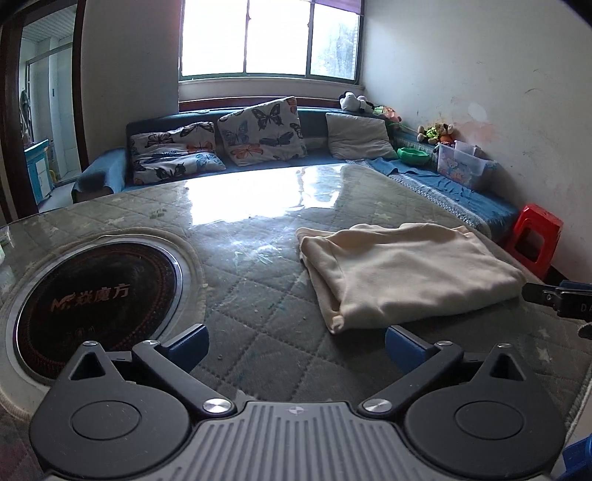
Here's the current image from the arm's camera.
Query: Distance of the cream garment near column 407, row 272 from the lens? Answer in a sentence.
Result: It's 28.8 cm away.
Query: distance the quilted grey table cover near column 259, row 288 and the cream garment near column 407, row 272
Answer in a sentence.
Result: That's roughly 16.2 cm.
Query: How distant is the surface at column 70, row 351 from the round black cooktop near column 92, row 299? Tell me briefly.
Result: 7.3 cm or so.
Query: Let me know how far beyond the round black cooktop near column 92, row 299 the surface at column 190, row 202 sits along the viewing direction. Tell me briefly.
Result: 20.0 cm behind.
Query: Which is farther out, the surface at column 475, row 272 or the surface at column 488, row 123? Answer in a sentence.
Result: It's the surface at column 488, row 123.
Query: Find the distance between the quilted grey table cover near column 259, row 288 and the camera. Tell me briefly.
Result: 27.6 cm.
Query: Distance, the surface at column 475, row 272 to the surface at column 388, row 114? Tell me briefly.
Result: Roughly 244.8 cm in a straight line.
